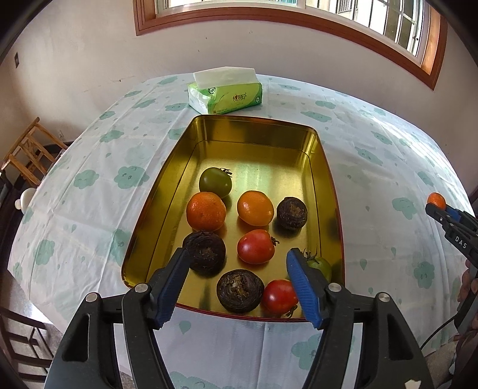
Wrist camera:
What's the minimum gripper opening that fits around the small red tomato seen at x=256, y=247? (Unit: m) 0.032 metres
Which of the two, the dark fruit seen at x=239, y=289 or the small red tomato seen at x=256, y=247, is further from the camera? the small red tomato
